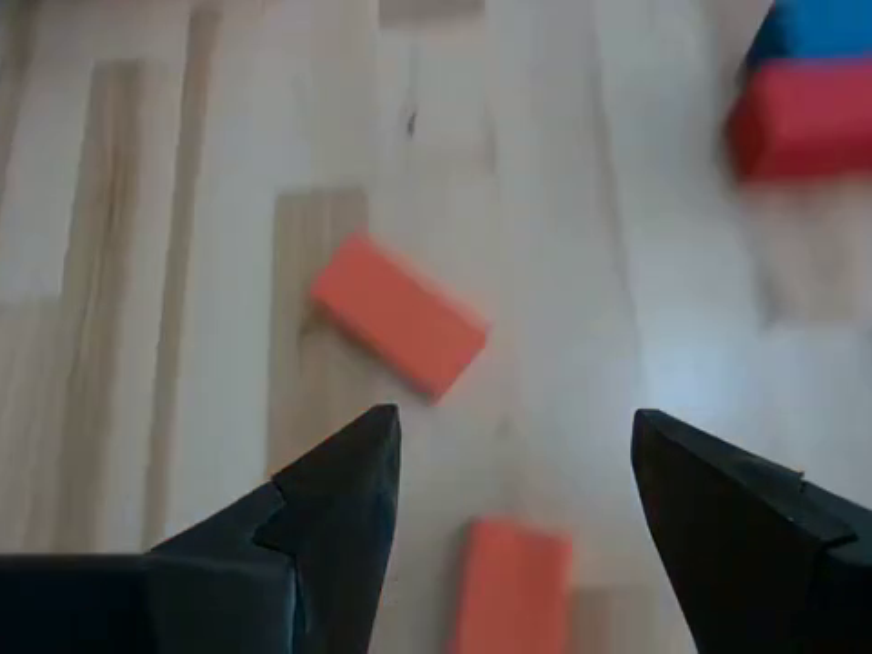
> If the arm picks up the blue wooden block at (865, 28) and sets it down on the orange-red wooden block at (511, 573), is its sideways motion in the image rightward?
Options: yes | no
no
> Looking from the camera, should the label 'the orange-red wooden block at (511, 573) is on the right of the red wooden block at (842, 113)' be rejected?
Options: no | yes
yes
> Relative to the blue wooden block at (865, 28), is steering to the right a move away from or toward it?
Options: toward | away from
toward
